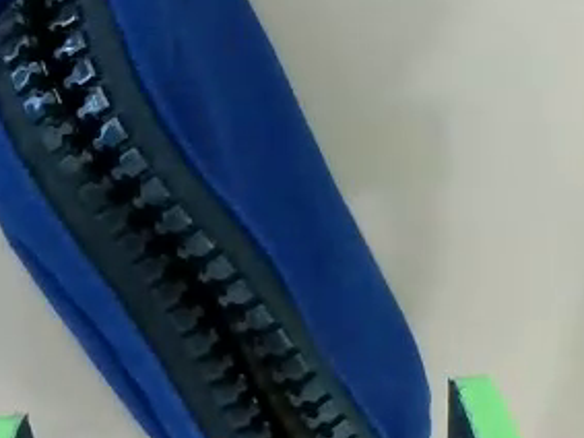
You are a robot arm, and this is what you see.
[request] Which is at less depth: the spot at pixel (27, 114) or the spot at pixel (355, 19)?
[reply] The spot at pixel (27, 114)
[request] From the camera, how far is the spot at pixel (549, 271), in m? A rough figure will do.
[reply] 0.29 meters
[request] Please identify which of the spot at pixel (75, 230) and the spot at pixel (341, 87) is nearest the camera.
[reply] The spot at pixel (75, 230)
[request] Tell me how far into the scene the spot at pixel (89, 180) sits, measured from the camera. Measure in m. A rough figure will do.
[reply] 0.17 meters
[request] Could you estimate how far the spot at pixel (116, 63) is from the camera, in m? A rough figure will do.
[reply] 0.16 meters
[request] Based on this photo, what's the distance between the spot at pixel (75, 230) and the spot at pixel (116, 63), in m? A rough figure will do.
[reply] 0.04 meters
